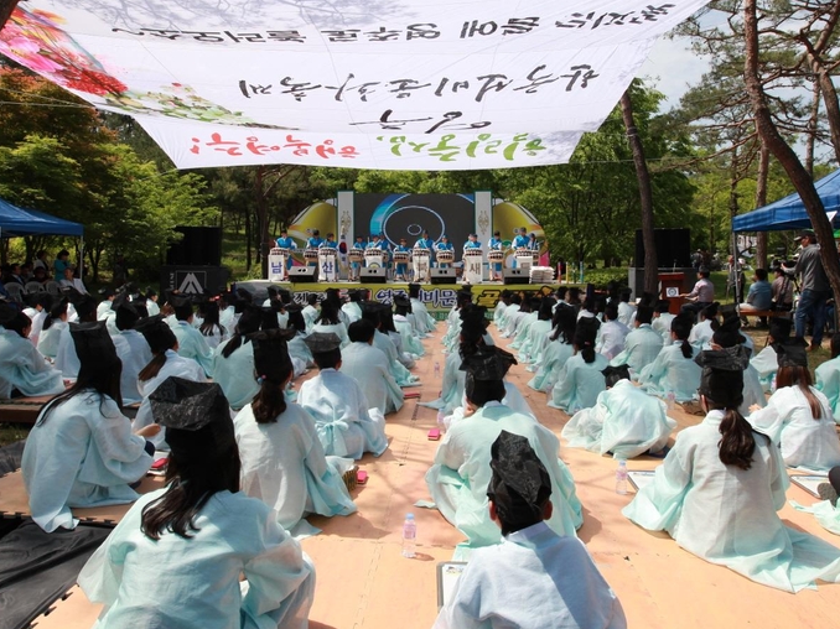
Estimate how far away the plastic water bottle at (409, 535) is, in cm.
329.1
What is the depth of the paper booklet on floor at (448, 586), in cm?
293.2
